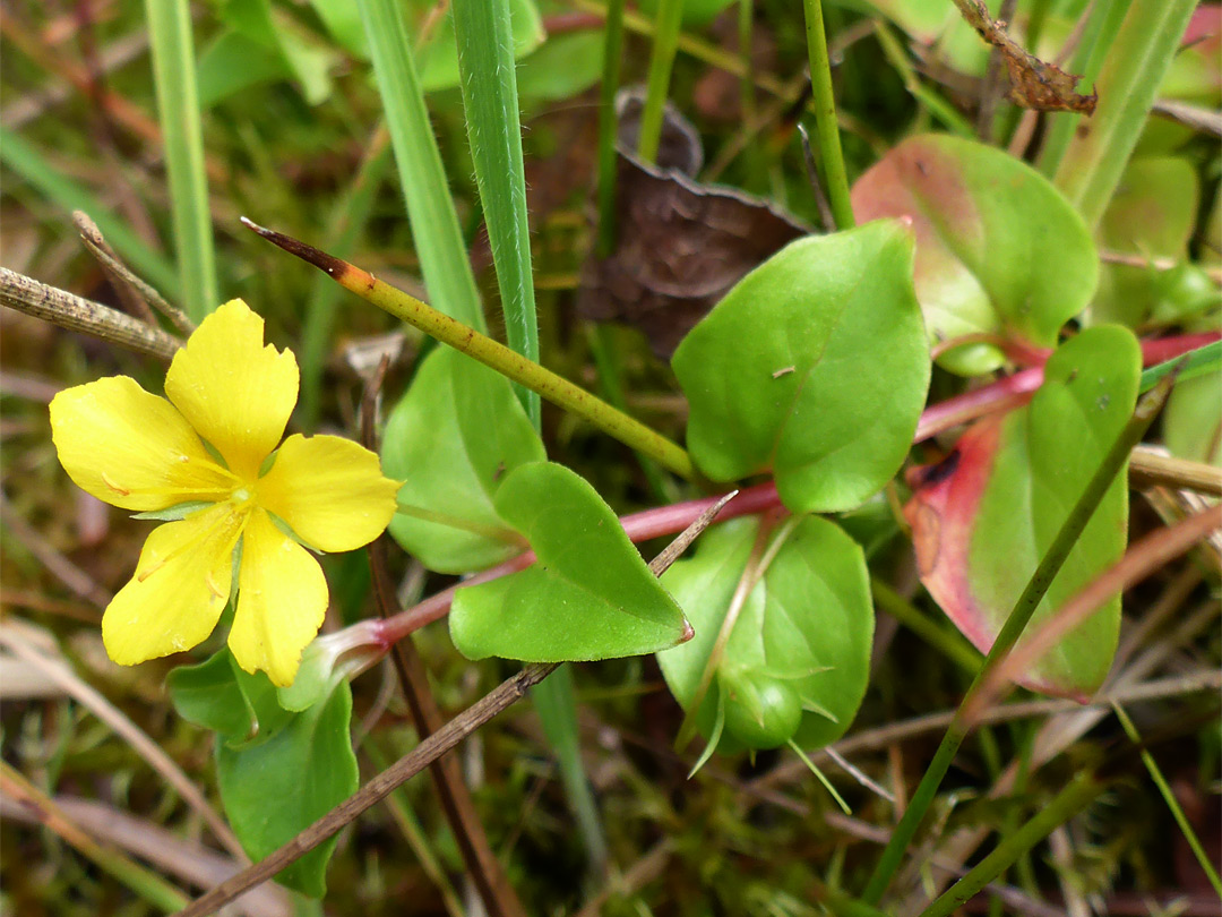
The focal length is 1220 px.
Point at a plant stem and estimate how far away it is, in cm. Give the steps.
Location: (1012, 636)
Edge pixels: (866, 900), (1165, 379)
Size in pixels = √((1165 − 866)² + (900 − 379)²) = 601 px
Actual size ≈ 2.1 cm
Depth = focal length × actual size / size in pixels = 1220 × 2.1 / 601 = 4.3 cm
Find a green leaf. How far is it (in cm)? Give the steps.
Location: (1033, 505)
Edge pixels: (1022, 682), (1087, 330)
Size in pixels = √((1087 − 1022)² + (682 − 330)²) = 358 px
Actual size ≈ 1.5 cm
Depth = focal length × actual size / size in pixels = 1220 × 1.5 / 358 = 5.1 cm
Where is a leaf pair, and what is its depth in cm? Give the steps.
Location: (513, 515)
Edge pixels: (410, 391), (620, 654)
Size in pixels = √((620 − 410)² + (654 − 391)²) = 337 px
Actual size ≈ 1.4 cm
Depth = focal length × actual size / size in pixels = 1220 × 1.4 / 337 = 5.1 cm
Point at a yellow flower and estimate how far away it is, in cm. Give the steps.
Location: (227, 498)
Edge pixels: (177, 354), (283, 685)
Size in pixels = √((283 − 177)² + (685 − 354)²) = 348 px
Actual size ≈ 1.3 cm
Depth = focal length × actual size / size in pixels = 1220 × 1.3 / 348 = 4.6 cm
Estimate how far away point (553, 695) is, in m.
0.059
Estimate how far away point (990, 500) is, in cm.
5.2
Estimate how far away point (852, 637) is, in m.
0.050
